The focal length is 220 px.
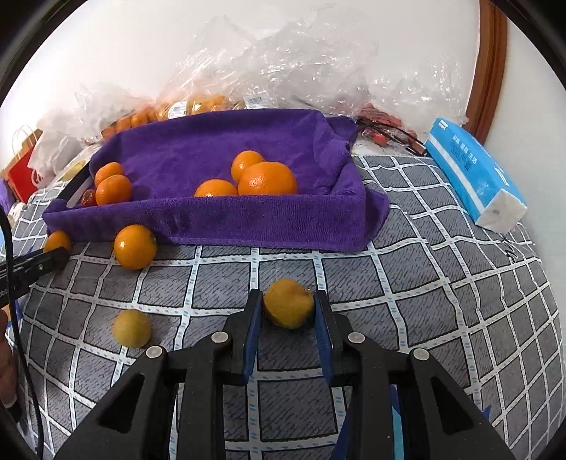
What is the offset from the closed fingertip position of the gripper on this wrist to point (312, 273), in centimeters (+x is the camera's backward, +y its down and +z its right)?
(-0.7, -1.6, 1.5)

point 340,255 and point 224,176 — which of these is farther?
point 224,176

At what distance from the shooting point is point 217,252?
148 millimetres

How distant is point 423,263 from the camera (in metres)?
0.133

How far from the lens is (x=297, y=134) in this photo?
10.06 inches

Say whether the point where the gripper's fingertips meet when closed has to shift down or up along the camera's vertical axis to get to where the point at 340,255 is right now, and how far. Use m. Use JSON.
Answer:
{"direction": "up", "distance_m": 0.026}

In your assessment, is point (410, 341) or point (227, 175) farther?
point (227, 175)

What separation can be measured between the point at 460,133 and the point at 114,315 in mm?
394

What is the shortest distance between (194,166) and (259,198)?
5.23 inches

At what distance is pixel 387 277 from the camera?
133 millimetres

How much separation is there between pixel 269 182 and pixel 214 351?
108 mm

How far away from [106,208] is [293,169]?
6.90 inches

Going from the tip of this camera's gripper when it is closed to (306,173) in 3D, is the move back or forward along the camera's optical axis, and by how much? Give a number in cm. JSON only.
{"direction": "forward", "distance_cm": 7.4}

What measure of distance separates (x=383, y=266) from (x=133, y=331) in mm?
162

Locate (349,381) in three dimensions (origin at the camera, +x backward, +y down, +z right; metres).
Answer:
(-0.065, 0.051, 0.022)

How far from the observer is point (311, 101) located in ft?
0.929

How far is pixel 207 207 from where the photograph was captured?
131mm

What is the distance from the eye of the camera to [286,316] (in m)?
0.103

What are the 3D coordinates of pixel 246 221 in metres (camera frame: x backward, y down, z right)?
(-0.137, -0.013, -0.026)

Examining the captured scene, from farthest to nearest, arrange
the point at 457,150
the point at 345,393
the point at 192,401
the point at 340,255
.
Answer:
1. the point at 457,150
2. the point at 340,255
3. the point at 345,393
4. the point at 192,401

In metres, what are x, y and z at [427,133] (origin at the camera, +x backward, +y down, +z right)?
(-0.315, -0.203, 0.266)

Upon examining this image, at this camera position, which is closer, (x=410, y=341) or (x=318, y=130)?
(x=410, y=341)

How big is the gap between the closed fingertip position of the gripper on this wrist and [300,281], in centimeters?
1.4

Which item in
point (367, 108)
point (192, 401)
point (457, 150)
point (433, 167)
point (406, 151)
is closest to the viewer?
point (192, 401)

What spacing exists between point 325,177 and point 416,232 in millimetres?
88

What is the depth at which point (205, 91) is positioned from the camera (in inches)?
12.39

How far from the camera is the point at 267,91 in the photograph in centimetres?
28.0
